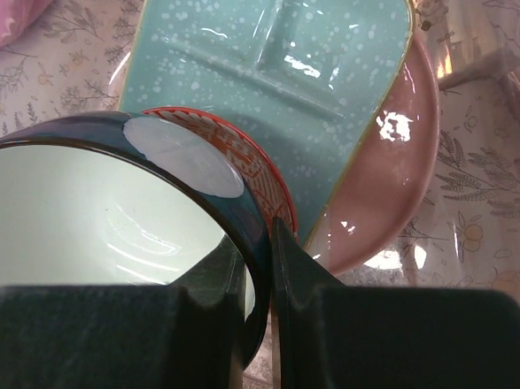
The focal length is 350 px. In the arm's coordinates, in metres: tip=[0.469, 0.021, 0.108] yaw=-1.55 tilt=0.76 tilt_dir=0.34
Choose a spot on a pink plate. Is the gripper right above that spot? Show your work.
Pink plate: at (387, 186)
Spot straight below the gripper: (289, 199)
Gap right in the picture ≈ 0.054 m
Gap up in the picture ≈ 0.005 m
Picture right, in the arm's axes = (cos(yaw), sin(yaw)) = (cos(-1.55), sin(-1.55)) = (0.021, -1.000)
Picture up, in the arm's axes = (-sin(yaw), cos(yaw)) = (1.000, 0.021)
Move = gap right × picture right + gap up × picture up = 0.054 × (0.021, -1.000) + 0.005 × (1.000, 0.021) = (0.006, -0.054) m
New position = tip + move = (0.469, 0.021) + (0.006, -0.054) = (0.475, -0.033) m
Length of the move = √(0.006² + (-0.054)²) = 0.054 m
Lined up (within 0.02 m)? 0.054 ≥ 0.02, so no
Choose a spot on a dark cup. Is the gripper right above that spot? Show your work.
Dark cup: at (112, 221)
Spot straight below the gripper: (289, 199)
Gap right in the picture ≈ -0.063 m
Gap up in the picture ≈ 0.001 m
Picture right, in the arm's axes = (cos(yaw), sin(yaw)) = (cos(-1.55), sin(-1.55)) = (0.021, -1.000)
Picture up, in the arm's axes = (-sin(yaw), cos(yaw)) = (1.000, 0.021)
Move = gap right × picture right + gap up × picture up = -0.063 × (0.021, -1.000) + 0.001 × (1.000, 0.021) = (0.000, 0.063) m
New position = tip + move = (0.469, 0.021) + (0.000, 0.063) = (0.469, 0.084) m
Length of the move = √(0.000² + 0.063²) = 0.063 m
Lined up (within 0.02 m)? 0.063 ≥ 0.02, so no
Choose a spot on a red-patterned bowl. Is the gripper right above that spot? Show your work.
Red-patterned bowl: at (246, 163)
Spot straight below the gripper: (289, 199)
Gap right in the picture ≈ -0.007 m
Gap up in the picture ≈ 0.026 m
Picture right, in the arm's axes = (cos(yaw), sin(yaw)) = (cos(-1.55), sin(-1.55)) = (0.021, -1.000)
Picture up, in the arm's axes = (-sin(yaw), cos(yaw)) = (1.000, 0.021)
Move = gap right × picture right + gap up × picture up = -0.007 × (0.021, -1.000) + 0.026 × (1.000, 0.021) = (0.026, 0.008) m
New position = tip + move = (0.469, 0.021) + (0.026, 0.008) = (0.495, 0.029) m
Length of the move = √(0.026² + 0.008²) = 0.027 m
Lined up (within 0.02 m)? 0.027 ≥ 0.02, so no
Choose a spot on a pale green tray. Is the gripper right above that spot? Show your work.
Pale green tray: at (281, 53)
Spot straight below the gripper: (289, 199)
Gap right in the picture ≈ -0.004 m
Gap up in the picture ≈ 0.080 m
Picture right, in the arm's axes = (cos(yaw), sin(yaw)) = (cos(-1.55), sin(-1.55)) = (0.021, -1.000)
Picture up, in the arm's axes = (-sin(yaw), cos(yaw)) = (1.000, 0.021)
Move = gap right × picture right + gap up × picture up = -0.004 × (0.021, -1.000) + 0.080 × (1.000, 0.021) = (0.080, 0.006) m
New position = tip + move = (0.469, 0.021) + (0.080, 0.006) = (0.549, 0.027) m
Length of the move = √(0.080² + 0.006²) = 0.080 m
Lined up (within 0.02 m)? 0.080 ≥ 0.02, so no
